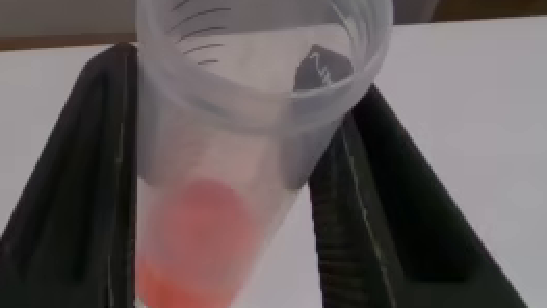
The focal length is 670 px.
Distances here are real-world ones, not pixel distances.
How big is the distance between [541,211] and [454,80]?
9.4cm

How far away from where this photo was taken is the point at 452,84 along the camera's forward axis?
0.43 metres

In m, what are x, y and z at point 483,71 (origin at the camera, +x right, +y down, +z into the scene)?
(0.127, -0.052, 0.442)

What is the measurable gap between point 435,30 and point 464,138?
0.09 metres

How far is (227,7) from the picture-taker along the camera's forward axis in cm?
11.0

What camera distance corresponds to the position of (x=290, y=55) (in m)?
0.12

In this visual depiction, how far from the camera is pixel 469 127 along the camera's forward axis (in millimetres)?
410

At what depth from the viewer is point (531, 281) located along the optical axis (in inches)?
14.02

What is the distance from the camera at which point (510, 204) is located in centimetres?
38.3

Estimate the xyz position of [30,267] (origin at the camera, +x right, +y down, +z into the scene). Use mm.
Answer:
(-29, 13, 77)

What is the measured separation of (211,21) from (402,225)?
0.04 metres

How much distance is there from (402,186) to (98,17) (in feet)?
4.42

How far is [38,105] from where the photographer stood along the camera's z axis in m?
0.36

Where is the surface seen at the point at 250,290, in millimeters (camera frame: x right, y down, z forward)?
(-12, 63, 322)

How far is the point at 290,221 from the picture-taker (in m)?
0.35

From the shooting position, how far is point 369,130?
0.348ft
